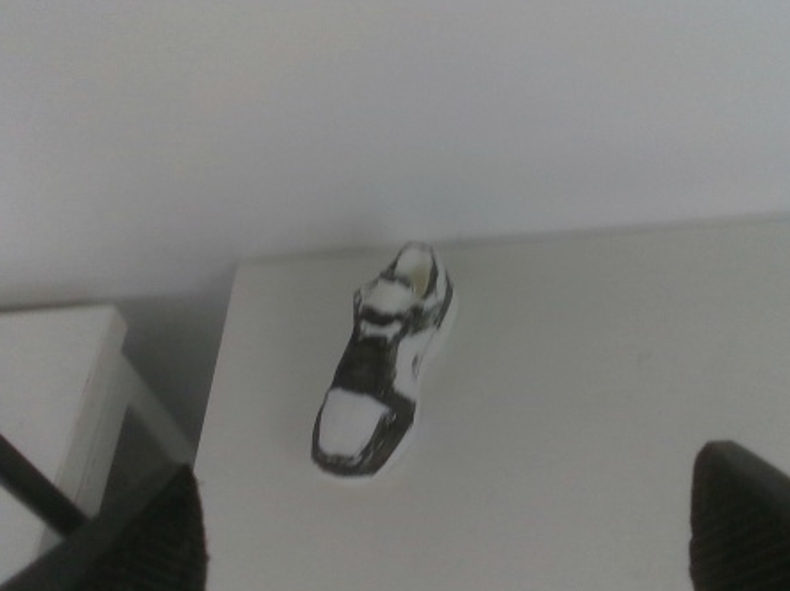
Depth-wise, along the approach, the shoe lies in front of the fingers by 33 cm.
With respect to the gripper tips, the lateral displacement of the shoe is 3 cm to the left.
